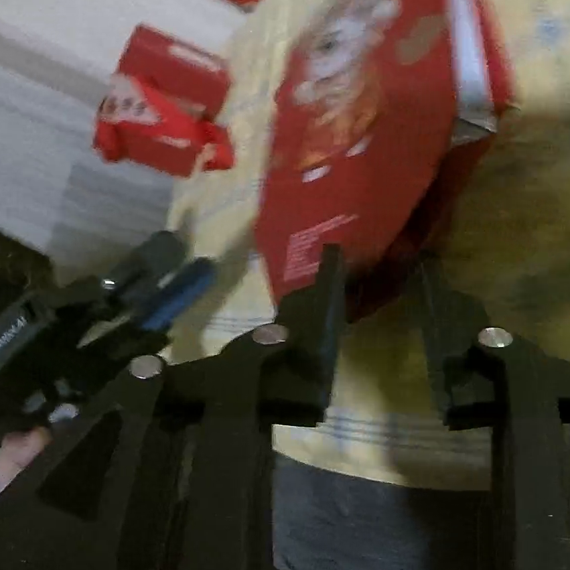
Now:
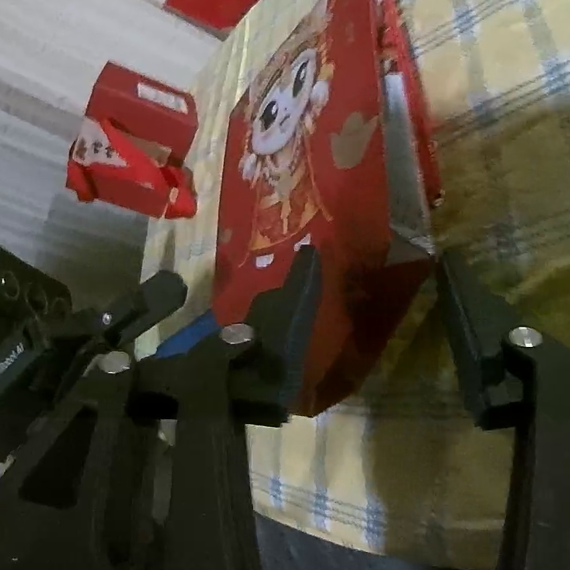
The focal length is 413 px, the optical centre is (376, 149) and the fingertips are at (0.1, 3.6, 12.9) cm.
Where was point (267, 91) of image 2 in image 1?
[327, 24]
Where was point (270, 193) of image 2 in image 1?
[326, 112]
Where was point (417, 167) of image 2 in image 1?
[484, 59]
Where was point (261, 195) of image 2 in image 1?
[316, 116]
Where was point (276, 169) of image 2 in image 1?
[335, 88]
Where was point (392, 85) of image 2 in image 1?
out of view
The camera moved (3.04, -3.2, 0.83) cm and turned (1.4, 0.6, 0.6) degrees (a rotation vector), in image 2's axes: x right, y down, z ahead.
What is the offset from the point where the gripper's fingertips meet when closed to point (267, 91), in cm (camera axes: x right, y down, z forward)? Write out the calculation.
Match in image 1: (327, 24)
Lens distortion: small
With the camera's turn undone = (327, 24) rotated by (-1.4, -0.6, -0.6) degrees = (322, 35)
Disparity in y = 35 − 91 = -56 px
Pixels from centre = 35 − 149 = -114 px
Depth = (focal length × move down − pixels from centre × move ahead) / disparity = (413 × (-3.2) − (-114) × 0.83) / (-56) = (-1321.6 − (-94.62)) / (-56) = -1226.98 / (-56) = 21.9 cm
Right of the camera ≈ -6.0 cm
Down from the camera ≈ -3.2 cm
From the fingertips = (right, down, depth) − fingertips = (-6.0, -3.2, 21.9) − (0.1, 3.6, 12.9) = (-6.1, -6.8, 9.0) cm
Between the fingers? no
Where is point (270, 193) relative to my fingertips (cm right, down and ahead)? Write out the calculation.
Match in image 1: (326, 112)
Lens distortion: small
With the camera's turn undone = (326, 112) rotated by (-1.4, -0.6, -0.6) degrees = (321, 123)
Disparity in y = 123 − 193 = -70 px
Pixels from centre = 123 − 149 = -26 px
Depth = (focal length × move down − pixels from centre × move ahead) / disparity = (413 × (-3.2) − (-26) × 0.83) / (-70) = (-1321.6 − (-21.58)) / (-70) = -1300.02 / (-70) = 18.6 cm
Right of the camera = (x − centre x) × depth / focal length = (270 − 376) × 18.6 / 413 = -4.8 cm
Down from the camera = (y − centre y) × depth / focal length = (193 − 149) × 18.6 / 413 = 2.0 cm
From the fingertips = (right, down, depth) − fingertips = (-4.8, 2.0, 18.6) − (0.1, 3.6, 12.9) = (-4.9, -1.6, 5.7) cm
Between the fingers? no
